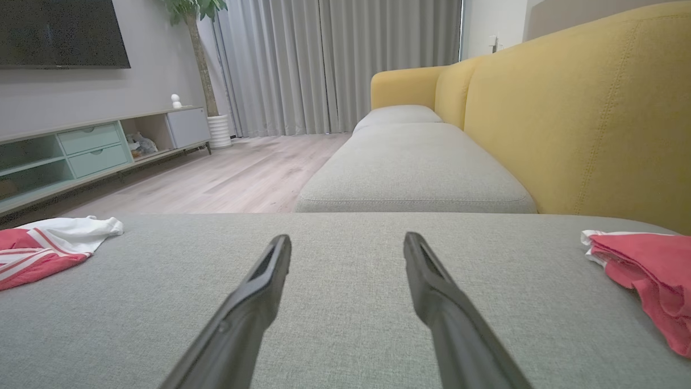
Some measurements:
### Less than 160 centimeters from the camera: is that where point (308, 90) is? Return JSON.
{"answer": false}

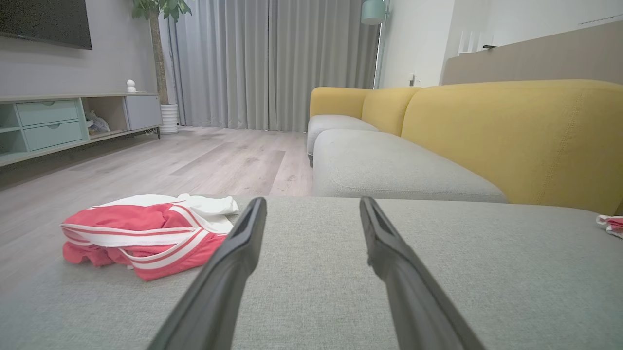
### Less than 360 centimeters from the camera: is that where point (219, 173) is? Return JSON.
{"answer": true}

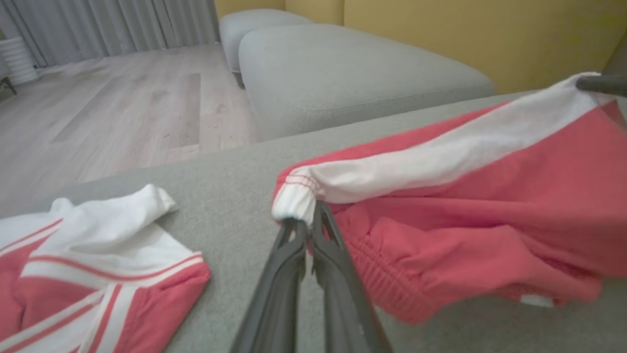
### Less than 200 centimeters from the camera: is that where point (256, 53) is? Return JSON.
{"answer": true}

